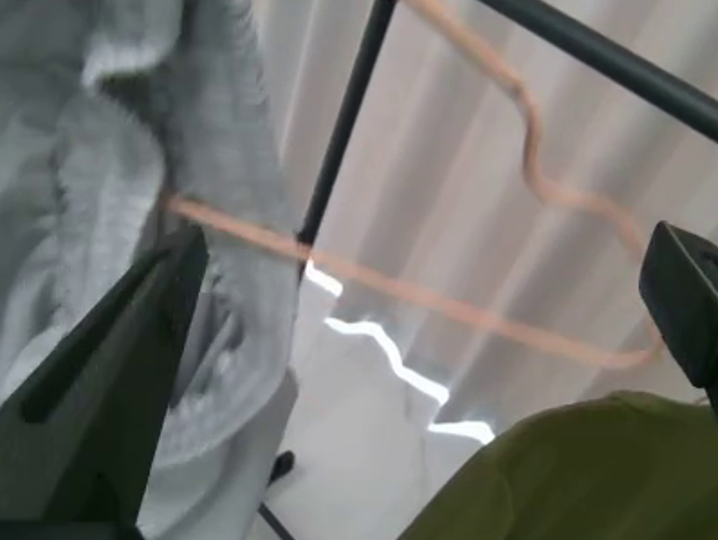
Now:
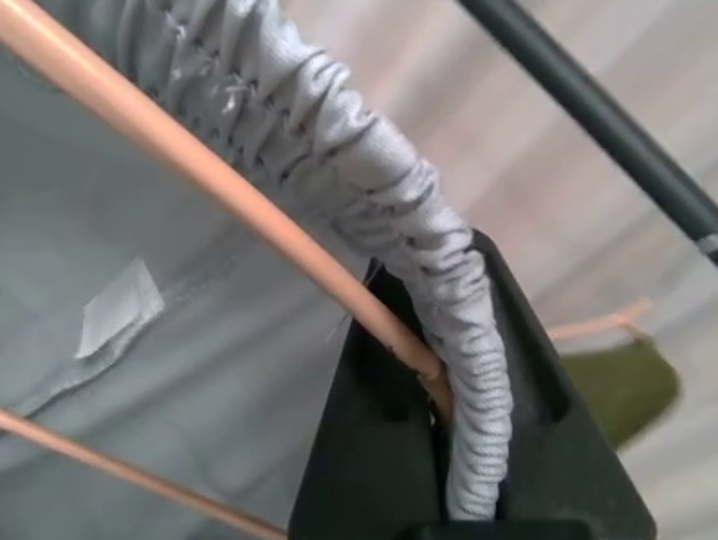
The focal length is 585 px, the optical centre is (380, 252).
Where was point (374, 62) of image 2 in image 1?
[554, 164]
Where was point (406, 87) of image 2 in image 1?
[589, 182]
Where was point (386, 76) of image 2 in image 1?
[568, 175]
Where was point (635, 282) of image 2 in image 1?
out of view
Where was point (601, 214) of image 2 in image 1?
out of view
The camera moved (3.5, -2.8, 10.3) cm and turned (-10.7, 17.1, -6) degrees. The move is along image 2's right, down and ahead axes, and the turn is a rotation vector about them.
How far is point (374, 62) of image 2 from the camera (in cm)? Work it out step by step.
In image 1: (554, 164)
Lens distortion: small
With the camera's turn undone = (554, 164) rotated by (10.7, -17.1, 6) degrees = (392, 64)
Parallax in x = 392 - 374 = 18 px
Pixels from centre = 392 - 380 = 12 px
Depth = (focal length * move right - pixels from centre * move ahead) / parallax = (585 * 3.5 - 12 * 10.3) / 18 = (2047.5 - 123.6) / 18 = 1923.9 / 18 = 106.9 cm
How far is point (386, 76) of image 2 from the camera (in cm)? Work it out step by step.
In image 1: (568, 175)
Lens distortion: small
With the camera's turn undone = (568, 175) rotated by (10.7, -17.1, 6) degrees = (403, 77)
Parallax in x = 403 - 386 = 17 px
Pixels from centre = 403 - 380 = 23 px
Depth = (focal length * move right - pixels from centre * move ahead) / parallax = (585 * 3.5 - 23 * 10.3) / 17 = (2047.5 - 236.9) / 17 = 1810.6 / 17 = 106.5 cm
